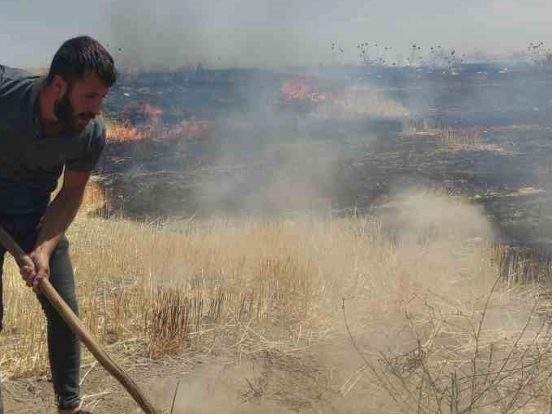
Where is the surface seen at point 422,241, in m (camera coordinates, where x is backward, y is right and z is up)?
(-7.14, 1.40, -0.33)

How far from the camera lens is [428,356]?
4307 mm

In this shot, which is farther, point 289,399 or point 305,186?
point 305,186

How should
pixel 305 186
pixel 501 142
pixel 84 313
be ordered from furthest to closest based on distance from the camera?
pixel 501 142 > pixel 305 186 > pixel 84 313

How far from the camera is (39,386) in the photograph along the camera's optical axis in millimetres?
3673

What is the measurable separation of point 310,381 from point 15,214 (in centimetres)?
200

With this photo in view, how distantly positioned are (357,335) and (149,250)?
230cm

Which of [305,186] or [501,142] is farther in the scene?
[501,142]

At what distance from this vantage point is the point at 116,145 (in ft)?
44.8

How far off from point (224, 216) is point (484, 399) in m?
4.91

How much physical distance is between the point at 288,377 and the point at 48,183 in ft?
6.17

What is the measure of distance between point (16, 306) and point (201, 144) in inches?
350

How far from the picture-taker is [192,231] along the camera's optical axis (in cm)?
737

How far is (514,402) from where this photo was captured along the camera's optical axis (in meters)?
3.53

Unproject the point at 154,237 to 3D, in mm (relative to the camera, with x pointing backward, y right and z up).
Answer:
(-6672, -1197, -303)

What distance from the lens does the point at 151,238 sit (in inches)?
261

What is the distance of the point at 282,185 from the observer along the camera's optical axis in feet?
33.2

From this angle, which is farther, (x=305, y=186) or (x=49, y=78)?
(x=305, y=186)

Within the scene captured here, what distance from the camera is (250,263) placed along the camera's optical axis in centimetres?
580

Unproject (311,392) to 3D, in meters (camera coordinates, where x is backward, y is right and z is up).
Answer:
(-3.84, 0.17, -0.99)

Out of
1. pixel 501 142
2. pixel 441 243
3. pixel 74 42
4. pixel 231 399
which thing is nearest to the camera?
pixel 74 42

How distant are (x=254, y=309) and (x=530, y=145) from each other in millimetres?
9058

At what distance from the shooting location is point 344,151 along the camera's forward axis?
12.4 metres
